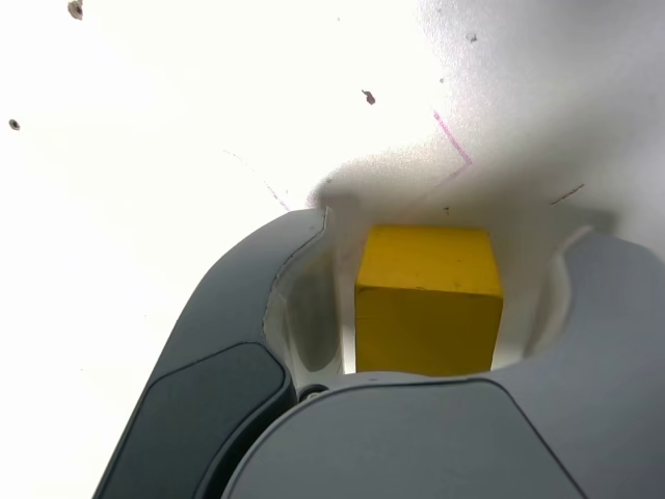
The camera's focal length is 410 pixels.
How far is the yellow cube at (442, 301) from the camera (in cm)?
10.9
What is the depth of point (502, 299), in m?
0.106
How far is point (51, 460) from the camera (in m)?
0.293
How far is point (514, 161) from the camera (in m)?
0.126
